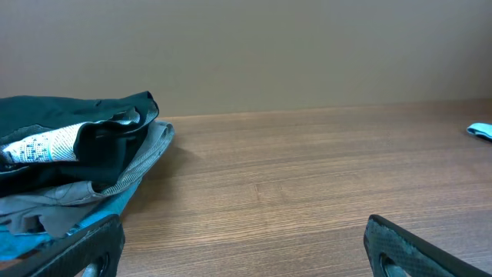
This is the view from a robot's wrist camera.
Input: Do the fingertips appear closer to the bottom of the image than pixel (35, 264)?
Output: no
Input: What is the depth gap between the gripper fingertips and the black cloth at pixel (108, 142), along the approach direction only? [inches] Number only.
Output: 6.8
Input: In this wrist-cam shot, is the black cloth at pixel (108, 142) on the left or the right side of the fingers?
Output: left
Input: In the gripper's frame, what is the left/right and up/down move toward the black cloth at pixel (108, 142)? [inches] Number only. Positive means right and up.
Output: -5.9, -2.0
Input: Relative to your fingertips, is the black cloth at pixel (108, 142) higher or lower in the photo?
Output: higher
